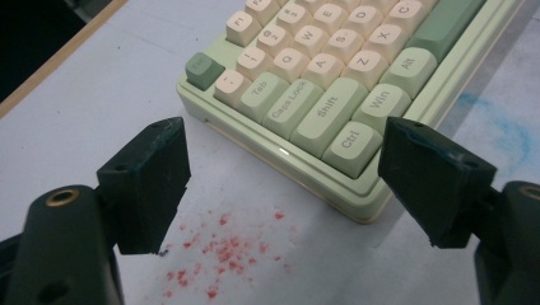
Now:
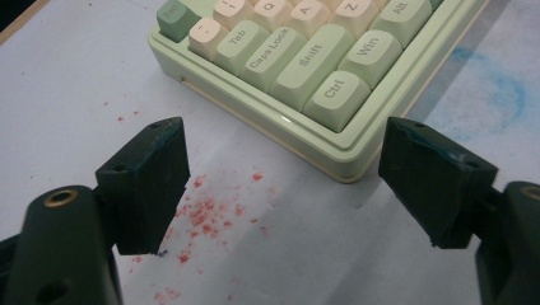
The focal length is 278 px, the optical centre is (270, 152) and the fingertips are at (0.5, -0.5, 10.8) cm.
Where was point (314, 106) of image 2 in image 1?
[332, 155]
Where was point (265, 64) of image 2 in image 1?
[286, 114]
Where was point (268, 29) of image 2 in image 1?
[287, 81]
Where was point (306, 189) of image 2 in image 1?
[325, 229]
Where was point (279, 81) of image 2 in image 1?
[299, 131]
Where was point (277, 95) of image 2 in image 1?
[297, 143]
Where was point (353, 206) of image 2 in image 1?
[371, 246]
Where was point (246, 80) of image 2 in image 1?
[267, 127]
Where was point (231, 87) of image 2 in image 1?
[252, 132]
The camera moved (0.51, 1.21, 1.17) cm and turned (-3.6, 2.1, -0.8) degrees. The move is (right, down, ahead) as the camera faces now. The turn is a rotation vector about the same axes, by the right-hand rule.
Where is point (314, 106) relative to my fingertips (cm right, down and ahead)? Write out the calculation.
Same point in image 1: (332, 155)
Lens distortion: small
With the camera's turn undone = (332, 155) rotated by (3.6, -2.1, 0.8) degrees = (322, 138)
Parallax in y = 138 − 106 = 32 px
Pixels from centre = 138 − 152 = -14 px
Depth = (focal length × move down − pixels from centre × move ahead) / parallax = (278 × 1.21 − (-14) × 1.17) / 32 = (336.38 − (-16.38)) / 32 = 352.76 / 32 = 11.0 cm
Right of the camera = (x − centre x) × depth / focal length = (314 − 270) × 11.0 / 278 = 1.7 cm
Down from the camera = (y − centre y) × depth / focal length = (106 − 152) × 11.0 / 278 = -1.8 cm
Offset = (right, down, depth) − fingertips = (1.7, -1.8, 11.0) − (0.5, -0.5, 10.8) = (1.2, -1.3, 0.2) cm
Between the fingers? maybe
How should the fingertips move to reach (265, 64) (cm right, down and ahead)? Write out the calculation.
Same point in image 1: (286, 114)
Lens distortion: small
With the camera's turn undone = (286, 114) rotated by (3.6, -2.1, 0.8) degrees = (277, 96)
Parallax in y = 96 − 64 = 32 px
Pixels from centre = 96 − 152 = -56 px
Depth = (focal length × move down − pixels from centre × move ahead) / parallax = (278 × 1.21 − (-56) × 1.17) / 32 = (336.38 − (-65.52)) / 32 = 401.9 / 32 = 12.6 cm
Right of the camera = (x − centre x) × depth / focal length = (265 − 270) × 12.6 / 278 = -0.2 cm
Down from the camera = (y − centre y) × depth / focal length = (64 − 152) × 12.6 / 278 = -4.0 cm
Offset = (right, down, depth) − fingertips = (-0.2, -4.0, 12.6) − (0.5, -0.5, 10.8) = (-0.7, -3.5, 1.8) cm
Between the fingers? no
